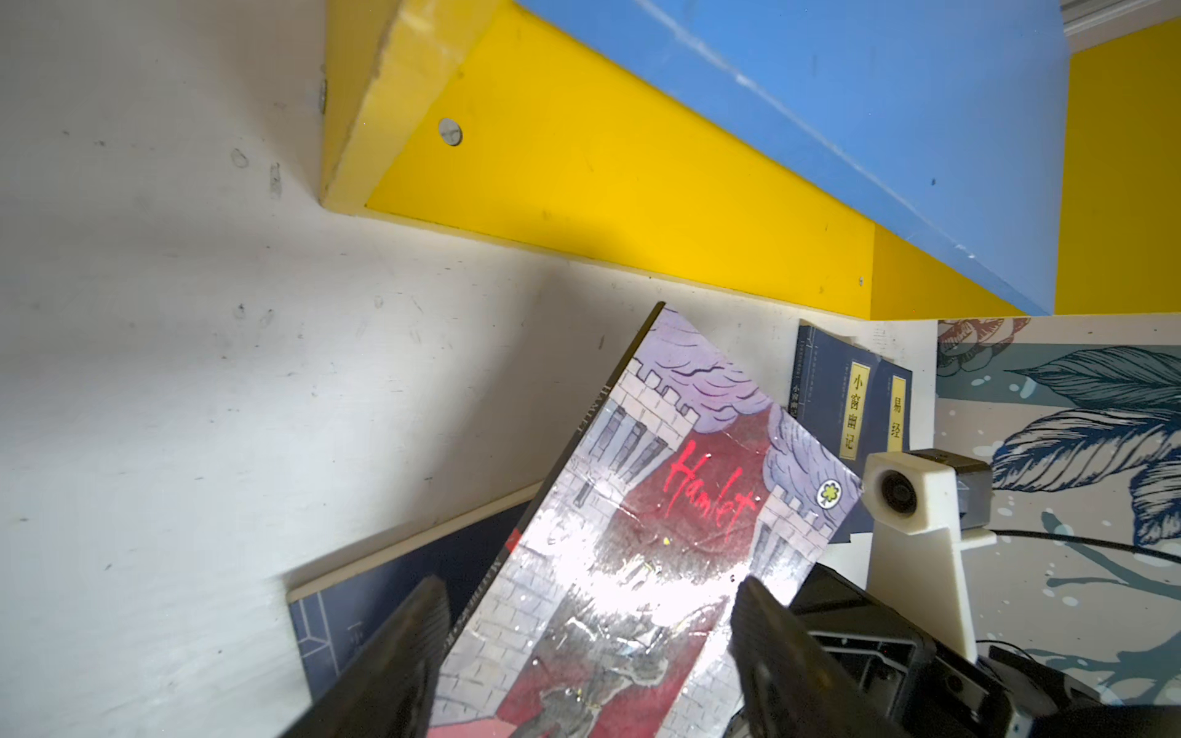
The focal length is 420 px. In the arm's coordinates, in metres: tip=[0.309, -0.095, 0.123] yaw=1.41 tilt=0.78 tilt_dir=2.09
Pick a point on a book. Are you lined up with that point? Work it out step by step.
Book: at (691, 493)
Where the gripper would land if lowered straight down: (427, 483)
Offset right in the picture ≈ 0.077 m
Offset up in the picture ≈ 0.001 m
Picture right, in the arm's axes = (cos(yaw), sin(yaw)) = (cos(1.41), sin(1.41)) = (0.160, 0.987)
Picture up, in the arm's axes = (-sin(yaw), cos(yaw)) = (-0.987, 0.160)
Move = offset right × picture right + offset up × picture up = 0.077 × (0.160, 0.987) + 0.001 × (-0.987, 0.160) = (0.011, 0.076) m
Goal = tip + move = (0.309, -0.095) + (0.011, 0.076) = (0.320, -0.019) m
Distance to move = √(0.011² + 0.076²) = 0.077 m
Lined up (within 0.02 m)? 0.077 ≥ 0.02, so no
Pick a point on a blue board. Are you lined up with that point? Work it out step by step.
Blue board: at (904, 101)
Where the gripper would land if lowered straight down: (427, 483)
Offset right in the picture ≈ 0.087 m
Offset up in the picture ≈ 0.119 m
Picture right, in the arm's axes = (cos(yaw), sin(yaw)) = (cos(1.41), sin(1.41)) = (0.160, 0.987)
Picture up, in the arm's axes = (-sin(yaw), cos(yaw)) = (-0.987, 0.160)
Move = offset right × picture right + offset up × picture up = 0.087 × (0.160, 0.987) + 0.119 × (-0.987, 0.160) = (-0.104, 0.105) m
Goal = tip + move = (0.309, -0.095) + (-0.104, 0.105) = (0.205, 0.010) m
Distance to move = √((-0.104)² + 0.105²) = 0.148 m
Lined up (within 0.02 m)? 0.148 ≥ 0.02, so no
